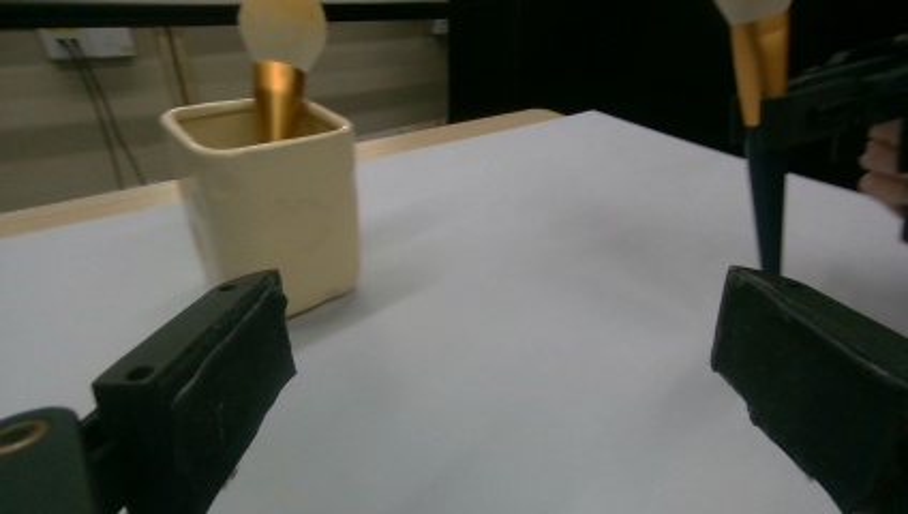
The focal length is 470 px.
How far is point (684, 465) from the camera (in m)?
0.21
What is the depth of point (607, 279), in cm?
33.5
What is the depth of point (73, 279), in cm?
29.5
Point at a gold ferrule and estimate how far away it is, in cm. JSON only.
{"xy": [279, 78], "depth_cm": 26.2}
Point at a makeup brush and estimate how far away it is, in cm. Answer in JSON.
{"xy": [281, 24], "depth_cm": 25.4}
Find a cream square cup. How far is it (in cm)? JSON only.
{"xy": [268, 191], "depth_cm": 22.5}
